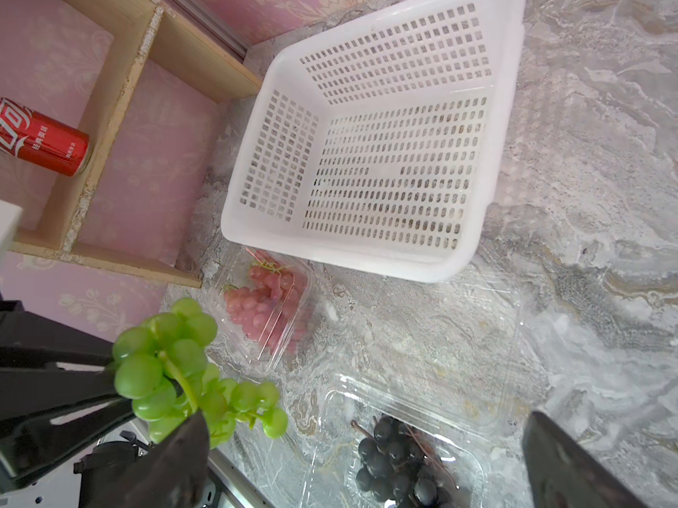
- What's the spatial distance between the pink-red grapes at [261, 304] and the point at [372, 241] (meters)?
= 0.17
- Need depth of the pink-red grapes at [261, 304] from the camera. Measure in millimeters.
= 454
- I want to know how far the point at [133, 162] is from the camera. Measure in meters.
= 0.72
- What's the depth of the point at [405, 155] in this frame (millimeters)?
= 424
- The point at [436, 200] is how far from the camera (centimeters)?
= 38
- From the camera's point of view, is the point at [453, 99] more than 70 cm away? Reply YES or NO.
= NO
